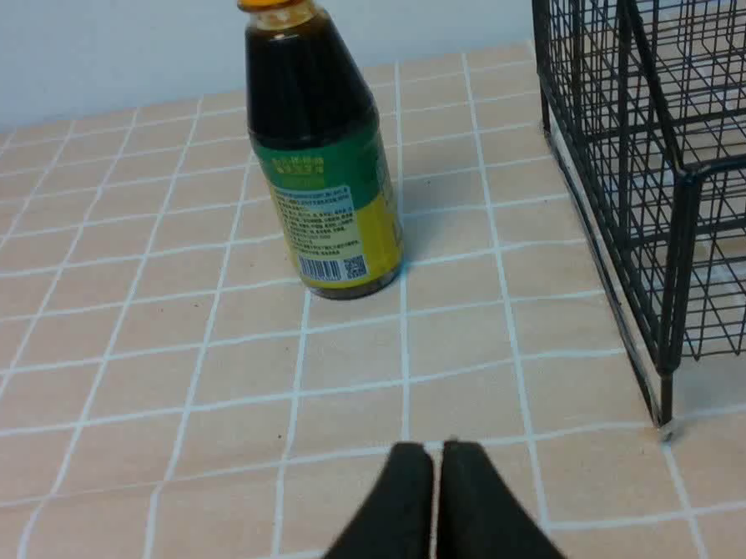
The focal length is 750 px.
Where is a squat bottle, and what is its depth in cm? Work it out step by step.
Position in the image: (322, 158)
Edges: (257, 157), (380, 132)
Size in pixels = sqrt((380 - 257)^2 + (157 - 132)^2) = 126 px
True size ≈ 5.2 cm
Distance from the camera = focal length * true size / size in pixels = 750 * 5.2 / 126 = 31.0 cm
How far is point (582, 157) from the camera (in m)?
0.366
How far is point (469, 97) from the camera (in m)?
0.503
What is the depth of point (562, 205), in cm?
39.9
